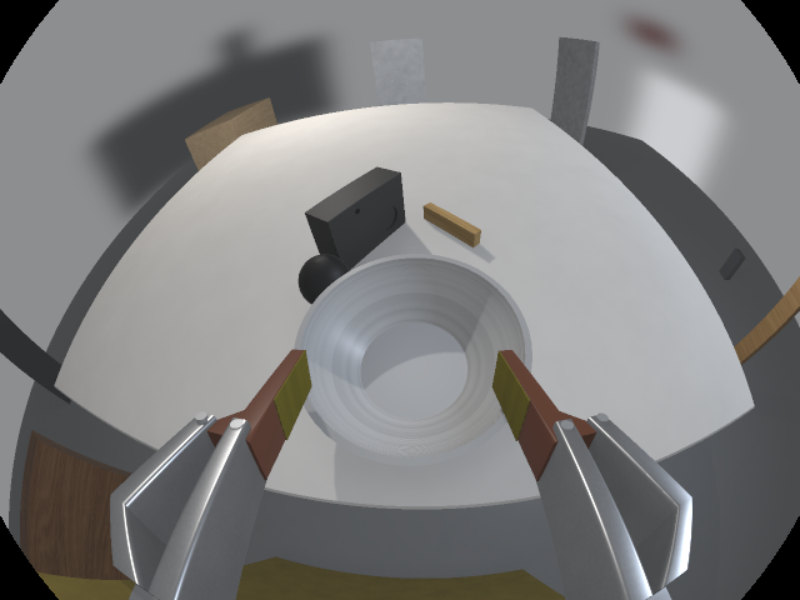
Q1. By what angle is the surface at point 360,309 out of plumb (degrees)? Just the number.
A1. 40

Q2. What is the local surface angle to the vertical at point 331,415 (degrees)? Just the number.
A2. 30

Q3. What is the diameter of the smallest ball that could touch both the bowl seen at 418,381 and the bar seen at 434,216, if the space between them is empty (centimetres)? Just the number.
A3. 7

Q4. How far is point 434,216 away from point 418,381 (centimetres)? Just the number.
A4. 17

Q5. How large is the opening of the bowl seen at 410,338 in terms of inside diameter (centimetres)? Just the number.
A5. 13

